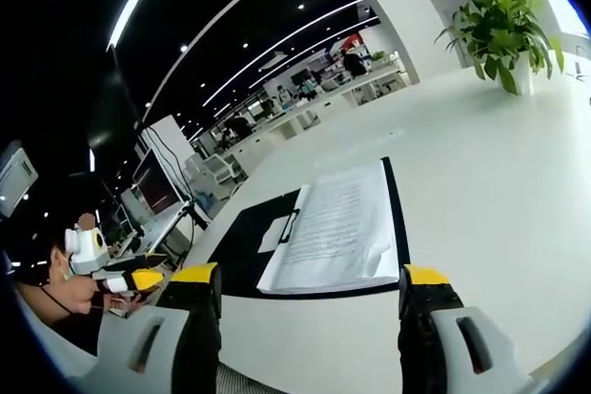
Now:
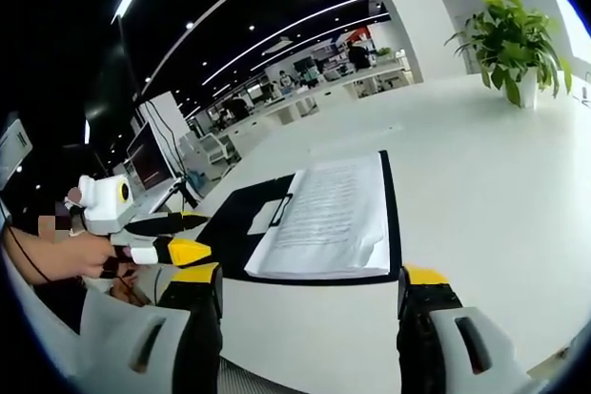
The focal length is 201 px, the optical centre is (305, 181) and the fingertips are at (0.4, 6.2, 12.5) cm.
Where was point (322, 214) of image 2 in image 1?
[330, 227]
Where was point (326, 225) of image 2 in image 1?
[334, 238]
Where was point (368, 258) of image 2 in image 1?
[376, 267]
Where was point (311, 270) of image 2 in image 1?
[321, 284]
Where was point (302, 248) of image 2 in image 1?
[312, 262]
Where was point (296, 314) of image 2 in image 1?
[308, 327]
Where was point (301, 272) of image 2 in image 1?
[312, 286]
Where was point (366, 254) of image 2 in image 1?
[374, 263]
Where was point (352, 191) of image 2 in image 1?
[357, 201]
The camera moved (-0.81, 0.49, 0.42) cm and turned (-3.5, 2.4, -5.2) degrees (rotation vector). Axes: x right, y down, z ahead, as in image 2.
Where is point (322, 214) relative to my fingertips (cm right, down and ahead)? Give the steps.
Match in image 1: (330, 227)
Lens distortion: small
Corrected for the turn = (330, 227) rotated by (3.5, -2.4, 5.2) degrees = (318, 216)
Disparity in x = 318 - 322 = -4 px, too small to triangulate
Estimated depth ≈ 33.5 cm
Right of the camera = (x - centre x) × depth / focal length = (322 - 305) × 33.5 / 201 = 2.8 cm
Down from the camera = (y - centre y) × depth / focal length = (214 - 181) × 33.5 / 201 = 5.5 cm
From the fingertips = (right, down, depth) - fingertips = (2.8, 5.5, 33.5) - (0.4, 6.2, 12.5) = (2.4, -0.7, 21.0) cm
Between the fingers? no
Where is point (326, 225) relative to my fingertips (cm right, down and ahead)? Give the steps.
Match in image 1: (334, 238)
Lens distortion: small
Corrected for the turn = (334, 238) rotated by (3.5, -2.4, 5.2) degrees = (320, 227)
Disparity in x = 320 - 326 = -6 px, too small to triangulate
Estimated depth ≈ 30.6 cm
Right of the camera = (x - centre x) × depth / focal length = (326 - 305) × 30.6 / 201 = 3.2 cm
Down from the camera = (y - centre y) × depth / focal length = (225 - 181) × 30.6 / 201 = 6.7 cm
From the fingertips = (right, down, depth) - fingertips = (3.2, 6.7, 30.6) - (0.4, 6.2, 12.5) = (2.8, 0.5, 18.1) cm
Between the fingers? no
